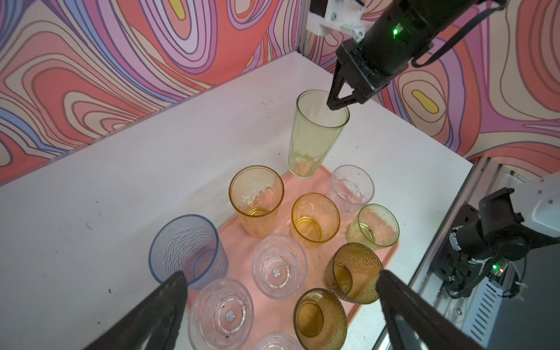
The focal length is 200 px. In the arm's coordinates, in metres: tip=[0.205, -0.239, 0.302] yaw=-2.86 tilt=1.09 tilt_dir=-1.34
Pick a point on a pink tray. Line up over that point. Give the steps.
Pink tray: at (273, 311)
Where the gripper would land: (264, 309)
Error right in the image ≈ 0.016 m
Error up in the image ≈ -0.003 m
Image right, in the arm's axes = (cos(yaw), sin(yaw)) = (cos(-2.86), sin(-2.86)) = (-0.961, -0.278)
Image up, in the arm's axes = (-sin(yaw), cos(yaw)) = (0.278, -0.961)
Move = error right · image right + error up · image up = 0.016 · (-0.961, -0.278) + (-0.003) · (0.278, -0.961) = (-0.016, -0.002) m
New position = tip + move = (0.205, -0.239) + (-0.016, -0.002) = (0.189, -0.241) m
Distance to move = √((-0.016)² + (-0.002)²) = 0.016 m
Lined up to begin with (within 0.02 m)? 0.016 < 0.02, so yes
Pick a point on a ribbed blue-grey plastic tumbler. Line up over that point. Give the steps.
Ribbed blue-grey plastic tumbler: at (187, 234)
Where the gripper would land: (264, 309)
Error right in the image ≈ -0.122 m
Error up in the image ≈ 0.085 m
Image right, in the arm's axes = (cos(yaw), sin(yaw)) = (cos(-2.86), sin(-2.86)) = (-0.961, -0.278)
Image up, in the arm's axes = (-sin(yaw), cos(yaw)) = (0.278, -0.961)
Move = error right · image right + error up · image up = -0.122 · (-0.961, -0.278) + 0.085 · (0.278, -0.961) = (0.141, -0.048) m
New position = tip + move = (0.205, -0.239) + (0.141, -0.048) = (0.346, -0.287) m
Distance to move = √(0.141² + (-0.048)²) = 0.149 m
Lined up to begin with (within 0.02 m)? 0.149 ≥ 0.02, so no
